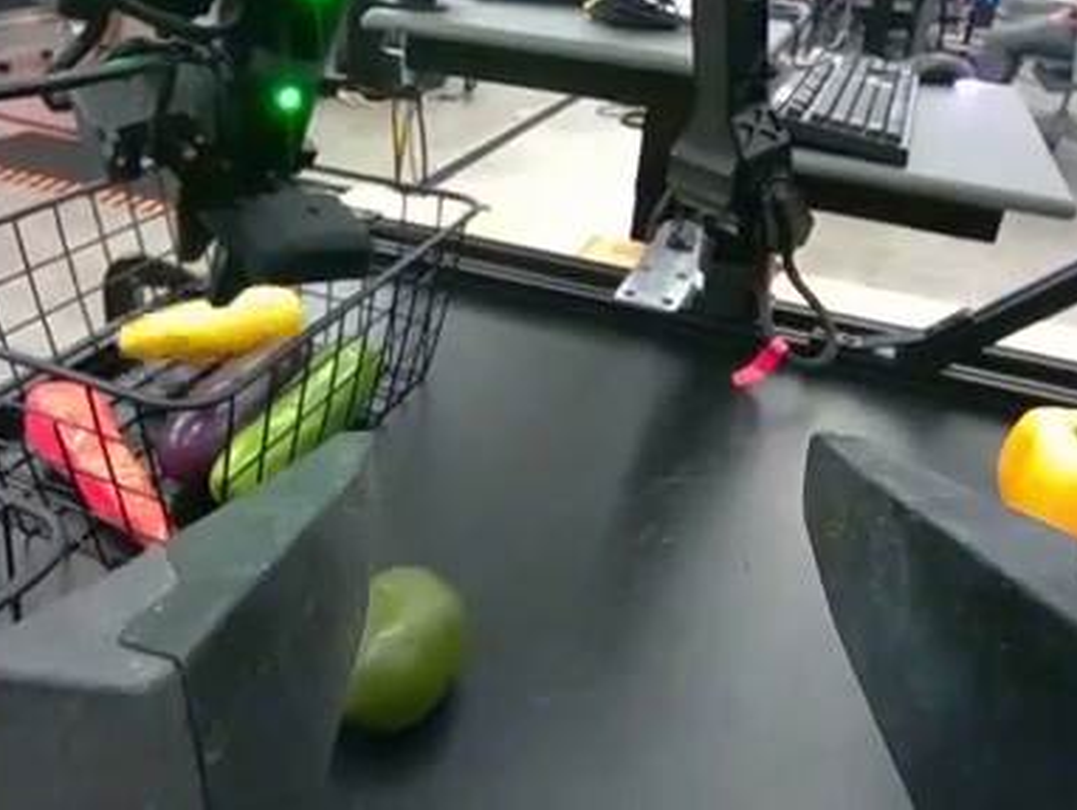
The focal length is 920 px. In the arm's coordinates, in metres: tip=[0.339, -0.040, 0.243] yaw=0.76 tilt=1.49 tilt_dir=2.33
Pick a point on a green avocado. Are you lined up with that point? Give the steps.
Green avocado: pixel (407, 647)
Where the gripper would land if lowered straight down: below the image
Error right in the image: about -0.029 m
Error up in the image: about 0.177 m
Image right, in the arm's axes = (cos(yaw), sin(yaw)) = (cos(0.76), sin(0.76)) = (0.725, 0.689)
Image up, in the arm's axes = (-sin(yaw), cos(yaw)) = (-0.689, 0.725)
Move = error right * image right + error up * image up = -0.029 * (0.725, 0.689) + 0.177 * (-0.689, 0.725) = (-0.143, 0.108) m
Target = tip + move = (0.339, -0.040) + (-0.143, 0.108) = (0.196, 0.068) m
Length of the move = sqrt((-0.143)^2 + 0.108^2) = 0.179 m
Lined up (within 0.02 m)? 0.179 >= 0.02, so no
